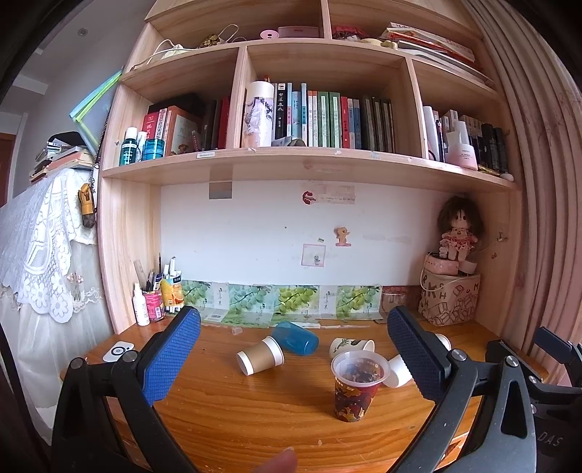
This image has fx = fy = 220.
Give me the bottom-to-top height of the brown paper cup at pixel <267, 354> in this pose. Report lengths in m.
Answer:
0.067 meters
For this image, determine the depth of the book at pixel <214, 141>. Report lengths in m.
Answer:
0.535 meters
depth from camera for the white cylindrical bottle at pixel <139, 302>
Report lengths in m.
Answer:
0.541 meters
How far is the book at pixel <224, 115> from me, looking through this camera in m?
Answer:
0.511 meters
